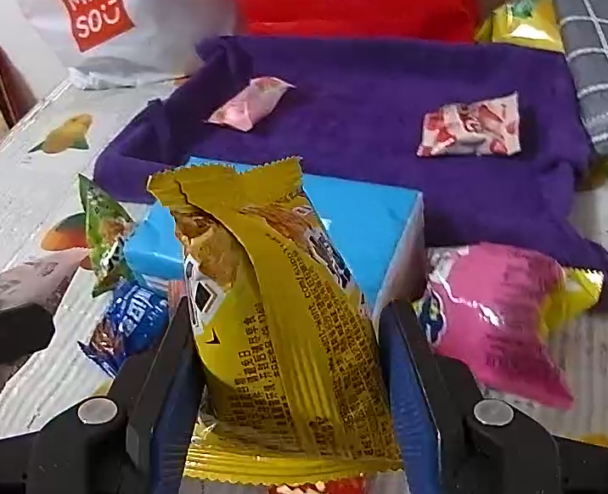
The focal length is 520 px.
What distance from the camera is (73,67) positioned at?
0.556 metres

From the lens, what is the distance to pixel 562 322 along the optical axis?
23.9 centimetres

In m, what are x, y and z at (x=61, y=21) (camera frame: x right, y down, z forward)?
(-0.274, -0.246, 0.502)

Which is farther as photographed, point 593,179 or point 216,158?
point 216,158

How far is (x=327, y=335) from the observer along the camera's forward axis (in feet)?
0.344

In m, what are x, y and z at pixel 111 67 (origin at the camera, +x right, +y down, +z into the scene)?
(-0.217, -0.197, 0.535)

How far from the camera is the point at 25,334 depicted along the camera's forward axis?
17.7cm

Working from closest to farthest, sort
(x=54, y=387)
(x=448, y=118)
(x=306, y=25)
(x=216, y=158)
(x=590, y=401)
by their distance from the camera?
(x=590, y=401), (x=54, y=387), (x=448, y=118), (x=216, y=158), (x=306, y=25)

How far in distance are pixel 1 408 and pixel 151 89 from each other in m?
0.374

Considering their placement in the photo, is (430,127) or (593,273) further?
(430,127)

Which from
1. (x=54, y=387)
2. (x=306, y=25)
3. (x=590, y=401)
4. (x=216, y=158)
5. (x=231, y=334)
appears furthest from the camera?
(x=306, y=25)

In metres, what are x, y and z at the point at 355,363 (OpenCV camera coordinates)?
(0.011, 0.024, 0.107)

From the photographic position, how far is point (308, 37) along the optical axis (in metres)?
0.469

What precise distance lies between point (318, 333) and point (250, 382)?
1.7cm

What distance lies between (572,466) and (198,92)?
1.462 feet

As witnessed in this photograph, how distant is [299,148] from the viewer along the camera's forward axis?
1.341ft

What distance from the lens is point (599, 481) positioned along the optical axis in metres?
0.068

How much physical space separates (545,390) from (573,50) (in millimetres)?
288

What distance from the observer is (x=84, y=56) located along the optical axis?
52.0 cm

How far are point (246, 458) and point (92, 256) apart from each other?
264 mm

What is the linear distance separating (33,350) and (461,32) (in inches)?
16.28

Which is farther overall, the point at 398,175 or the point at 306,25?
the point at 306,25

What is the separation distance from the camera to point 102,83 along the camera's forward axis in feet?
1.831
